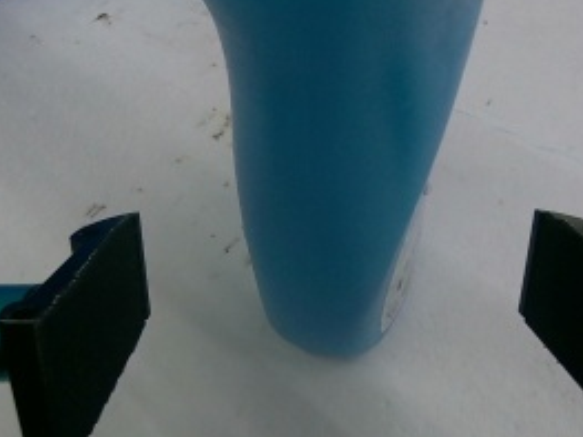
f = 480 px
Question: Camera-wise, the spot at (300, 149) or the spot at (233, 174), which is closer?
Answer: Pretty sure it's the spot at (300, 149).

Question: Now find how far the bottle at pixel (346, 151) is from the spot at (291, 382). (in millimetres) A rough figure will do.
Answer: It's about 108 mm.

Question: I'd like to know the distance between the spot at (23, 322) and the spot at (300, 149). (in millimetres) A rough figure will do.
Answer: My estimate is 49 mm.

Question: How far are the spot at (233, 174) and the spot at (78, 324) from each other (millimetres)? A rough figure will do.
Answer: It comes to 146 mm.

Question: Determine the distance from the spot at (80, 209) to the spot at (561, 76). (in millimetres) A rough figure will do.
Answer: Roughly 234 mm in a straight line.

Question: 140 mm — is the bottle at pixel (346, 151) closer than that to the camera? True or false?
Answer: true

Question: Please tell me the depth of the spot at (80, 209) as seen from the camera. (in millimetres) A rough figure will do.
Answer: Close to 212 mm.

